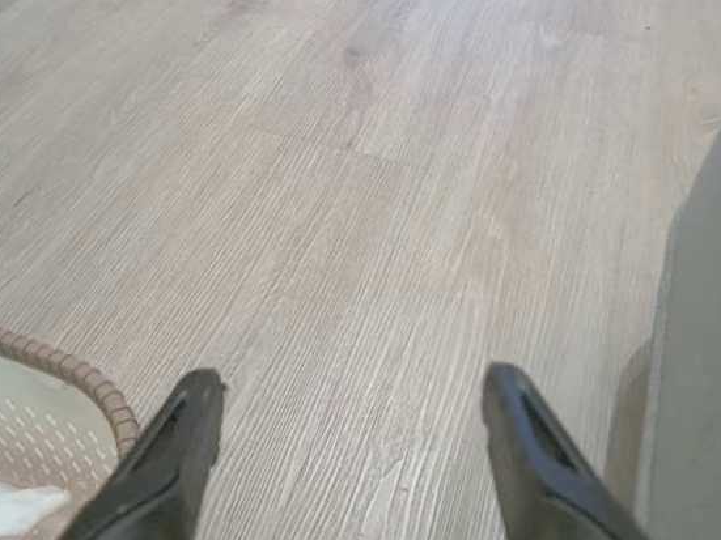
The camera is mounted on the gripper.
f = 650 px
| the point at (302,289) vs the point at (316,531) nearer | The point at (316,531). |
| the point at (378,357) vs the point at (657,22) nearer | The point at (378,357). |
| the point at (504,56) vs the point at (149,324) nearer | The point at (149,324). |
